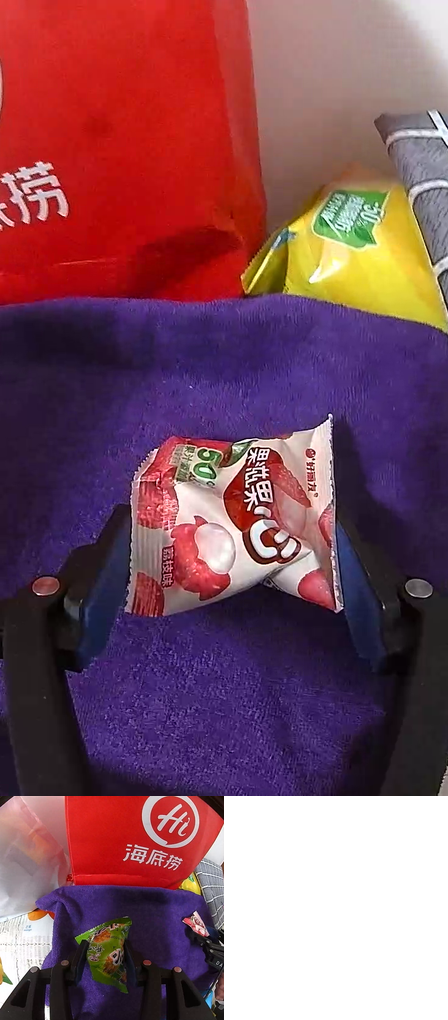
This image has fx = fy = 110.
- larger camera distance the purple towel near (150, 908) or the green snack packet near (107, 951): purple towel
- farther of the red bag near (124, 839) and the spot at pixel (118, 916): spot at pixel (118, 916)
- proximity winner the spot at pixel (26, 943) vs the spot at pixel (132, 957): spot at pixel (132, 957)
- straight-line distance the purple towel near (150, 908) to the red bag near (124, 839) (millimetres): 128
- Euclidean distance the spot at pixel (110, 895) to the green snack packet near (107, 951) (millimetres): 89
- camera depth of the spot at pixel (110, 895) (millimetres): 158
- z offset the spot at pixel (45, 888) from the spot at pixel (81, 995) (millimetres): 33
